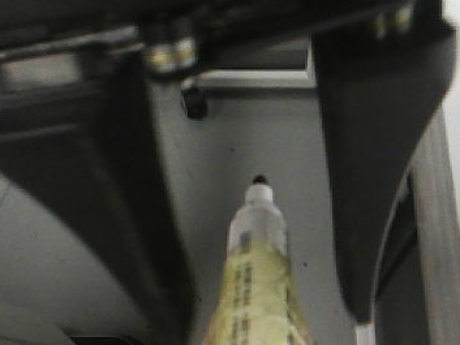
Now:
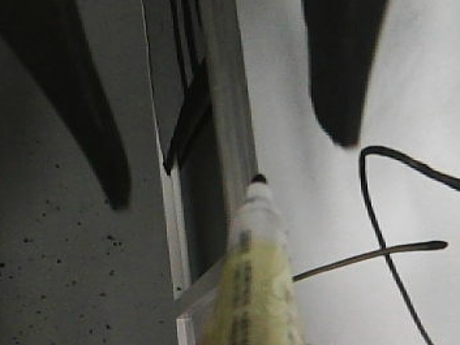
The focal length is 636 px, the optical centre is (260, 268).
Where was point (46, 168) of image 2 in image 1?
hidden
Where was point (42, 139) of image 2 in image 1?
hidden
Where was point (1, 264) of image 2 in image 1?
out of view
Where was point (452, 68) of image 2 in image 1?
out of view
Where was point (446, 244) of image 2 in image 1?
out of view
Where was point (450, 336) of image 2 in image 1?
out of view
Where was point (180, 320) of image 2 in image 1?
out of view
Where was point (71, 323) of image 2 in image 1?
out of view
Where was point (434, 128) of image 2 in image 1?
out of view
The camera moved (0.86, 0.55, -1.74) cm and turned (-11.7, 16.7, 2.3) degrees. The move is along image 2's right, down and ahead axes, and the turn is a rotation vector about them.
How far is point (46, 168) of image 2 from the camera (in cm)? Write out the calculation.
In image 1: hidden, so can't triangulate
Estimated depth ~ 112.1 cm
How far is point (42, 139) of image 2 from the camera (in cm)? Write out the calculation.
In image 1: hidden, so can't triangulate
Estimated depth ~ 113.0 cm
